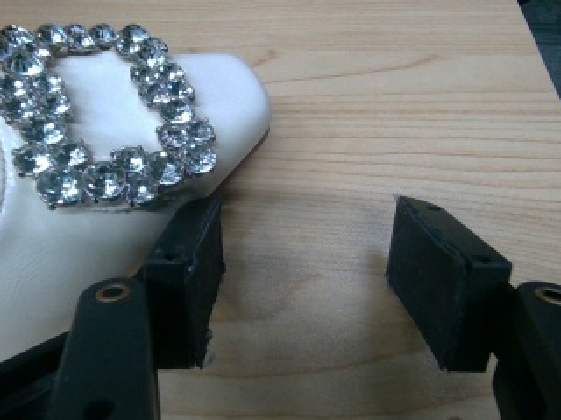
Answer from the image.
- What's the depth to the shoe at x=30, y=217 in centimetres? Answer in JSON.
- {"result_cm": 8.1}
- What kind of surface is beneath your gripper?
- It is a light wood-grain surface.
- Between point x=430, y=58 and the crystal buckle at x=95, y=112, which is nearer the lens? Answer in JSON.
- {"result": "crystal buckle at x=95, y=112"}
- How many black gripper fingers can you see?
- There are two black gripper fingers.
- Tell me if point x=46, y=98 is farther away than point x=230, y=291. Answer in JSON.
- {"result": false}
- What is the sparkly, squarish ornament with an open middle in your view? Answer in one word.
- Buckle
